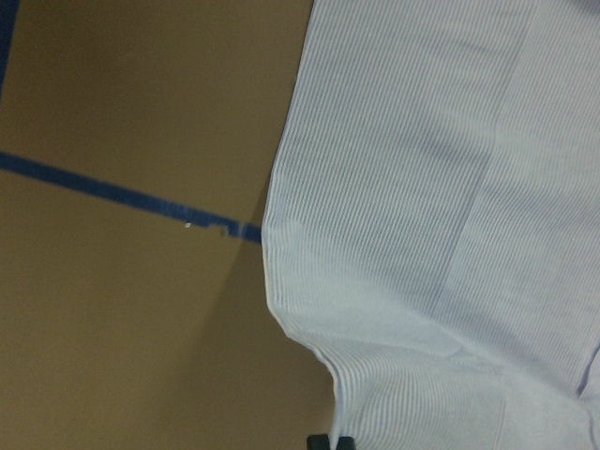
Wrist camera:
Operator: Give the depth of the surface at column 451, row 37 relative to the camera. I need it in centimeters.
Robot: The surface at column 451, row 37 sits about 26.2cm away.
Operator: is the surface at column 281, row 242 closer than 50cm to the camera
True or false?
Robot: true
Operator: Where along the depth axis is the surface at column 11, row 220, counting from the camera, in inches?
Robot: 10.0in.
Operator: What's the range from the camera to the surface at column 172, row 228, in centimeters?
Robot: 26.8cm, roughly.
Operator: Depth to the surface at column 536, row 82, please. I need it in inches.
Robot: It's 10.8in away.
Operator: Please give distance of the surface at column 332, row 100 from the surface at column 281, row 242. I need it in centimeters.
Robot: roughly 9.1cm
